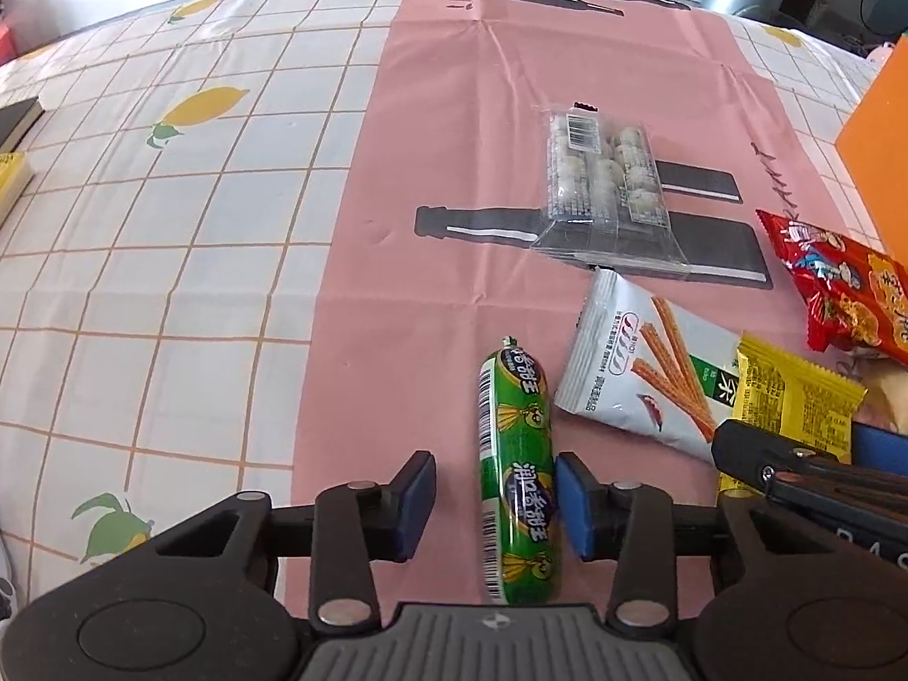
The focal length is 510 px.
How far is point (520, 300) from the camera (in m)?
0.20
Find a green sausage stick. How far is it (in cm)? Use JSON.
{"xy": [521, 539], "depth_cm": 13.5}
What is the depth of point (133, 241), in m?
0.20
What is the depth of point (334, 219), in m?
0.21
